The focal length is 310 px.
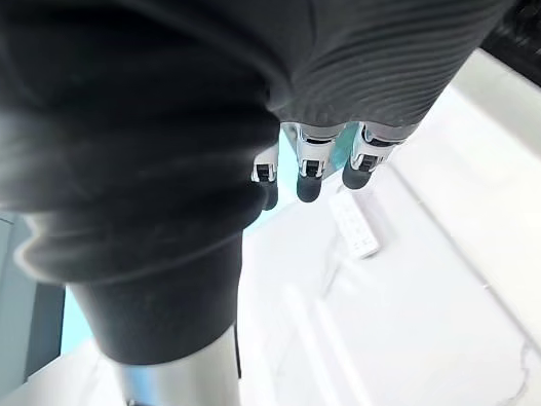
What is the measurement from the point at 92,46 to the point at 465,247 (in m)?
0.669

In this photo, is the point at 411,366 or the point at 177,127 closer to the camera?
the point at 177,127

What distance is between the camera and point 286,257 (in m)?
0.767

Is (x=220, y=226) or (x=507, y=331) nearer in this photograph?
(x=220, y=226)

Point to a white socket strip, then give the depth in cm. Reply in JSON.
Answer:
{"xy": [354, 225], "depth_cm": 72.5}

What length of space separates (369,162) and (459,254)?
1.817 feet

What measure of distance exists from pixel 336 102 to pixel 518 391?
25.12 inches

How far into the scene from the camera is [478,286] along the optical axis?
0.578 meters

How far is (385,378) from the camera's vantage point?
0.568 meters

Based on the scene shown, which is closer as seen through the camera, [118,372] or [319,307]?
[118,372]

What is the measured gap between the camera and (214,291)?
63 millimetres

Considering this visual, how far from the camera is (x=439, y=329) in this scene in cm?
57.5

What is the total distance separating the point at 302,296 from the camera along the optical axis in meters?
0.706

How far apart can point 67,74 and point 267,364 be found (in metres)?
0.734

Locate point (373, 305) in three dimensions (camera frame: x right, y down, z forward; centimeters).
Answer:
(21.0, 21.2, 63.8)

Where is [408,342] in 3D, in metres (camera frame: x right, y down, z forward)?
(0.258, 0.264, 0.584)

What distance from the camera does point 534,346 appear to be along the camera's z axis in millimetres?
506

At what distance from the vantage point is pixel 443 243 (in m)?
0.638
